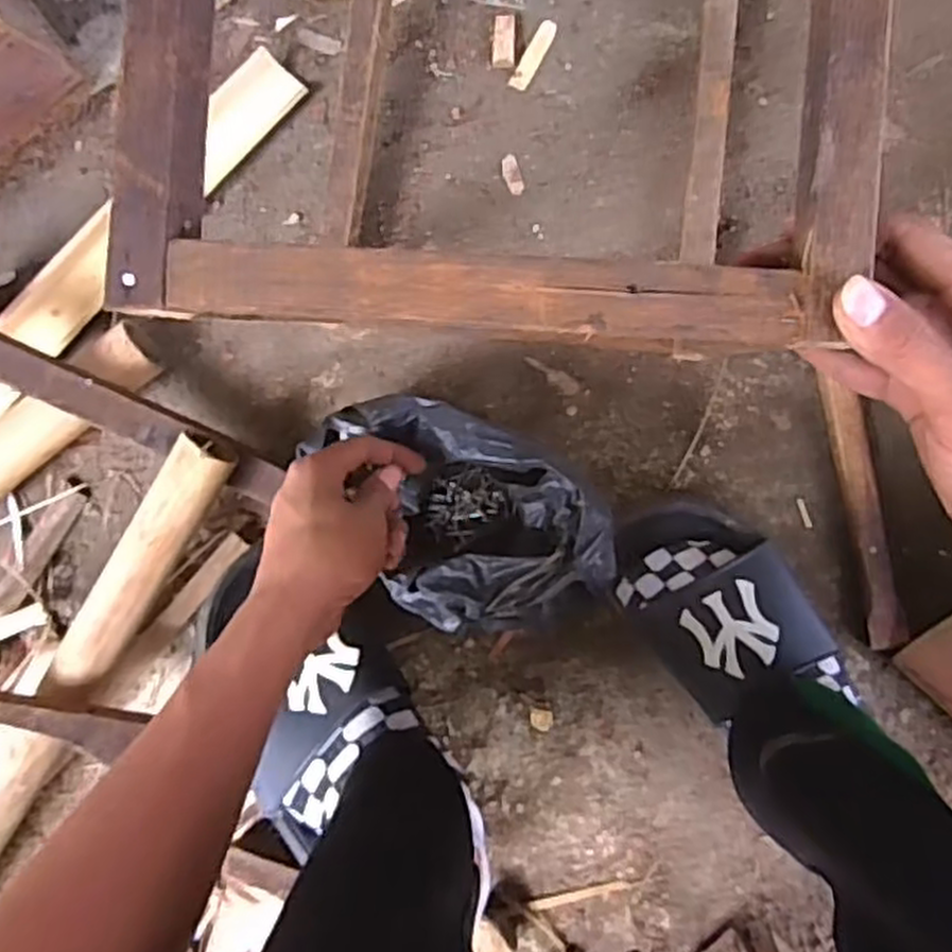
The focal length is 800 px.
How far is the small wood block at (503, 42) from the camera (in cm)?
62.8
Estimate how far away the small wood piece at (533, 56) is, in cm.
62.7
